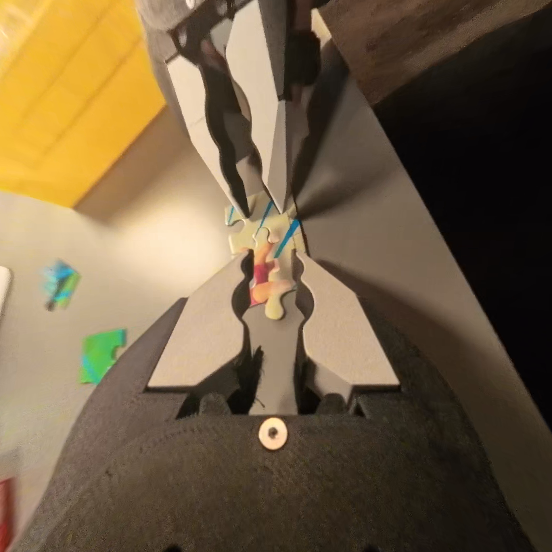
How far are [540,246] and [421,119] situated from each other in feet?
0.349

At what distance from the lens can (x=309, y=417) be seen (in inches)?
2.09

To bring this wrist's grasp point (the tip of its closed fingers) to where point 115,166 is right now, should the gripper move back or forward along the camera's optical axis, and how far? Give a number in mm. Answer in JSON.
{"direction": "forward", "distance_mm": 125}

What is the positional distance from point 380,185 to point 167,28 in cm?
15.1

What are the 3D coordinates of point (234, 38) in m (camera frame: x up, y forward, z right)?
(0.122, 0.119, -0.021)

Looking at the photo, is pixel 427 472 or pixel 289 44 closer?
pixel 427 472

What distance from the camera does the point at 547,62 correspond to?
140mm

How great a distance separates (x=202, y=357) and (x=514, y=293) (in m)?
0.151

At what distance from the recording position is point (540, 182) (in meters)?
0.124

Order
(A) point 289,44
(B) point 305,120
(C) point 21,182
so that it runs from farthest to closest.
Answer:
(C) point 21,182, (B) point 305,120, (A) point 289,44

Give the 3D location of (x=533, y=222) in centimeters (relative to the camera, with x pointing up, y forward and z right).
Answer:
(2.8, 12.1, 13.4)

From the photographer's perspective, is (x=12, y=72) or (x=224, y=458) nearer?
(x=224, y=458)

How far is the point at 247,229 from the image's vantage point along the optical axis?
0.602 ft

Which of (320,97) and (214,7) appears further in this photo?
(320,97)

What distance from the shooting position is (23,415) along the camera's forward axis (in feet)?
0.826

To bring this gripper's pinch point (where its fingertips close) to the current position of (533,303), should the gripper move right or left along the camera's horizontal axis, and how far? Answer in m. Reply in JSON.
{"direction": "right", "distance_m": 0.125}

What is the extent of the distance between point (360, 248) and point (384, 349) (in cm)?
8.5

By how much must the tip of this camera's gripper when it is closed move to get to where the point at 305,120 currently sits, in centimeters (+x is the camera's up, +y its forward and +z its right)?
(10.2, 2.3, 2.2)

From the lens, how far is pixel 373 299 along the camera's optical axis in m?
0.138

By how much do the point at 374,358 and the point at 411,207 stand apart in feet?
0.354

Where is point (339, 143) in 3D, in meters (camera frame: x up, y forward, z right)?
(0.095, 0.166, 0.045)

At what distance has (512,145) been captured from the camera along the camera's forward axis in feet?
0.440

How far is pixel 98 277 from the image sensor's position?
249 mm

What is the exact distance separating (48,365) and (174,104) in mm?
294

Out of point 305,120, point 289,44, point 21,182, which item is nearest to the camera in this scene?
point 289,44

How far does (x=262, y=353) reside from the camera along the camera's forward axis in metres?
0.158

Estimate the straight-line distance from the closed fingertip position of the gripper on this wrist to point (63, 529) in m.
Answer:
0.132
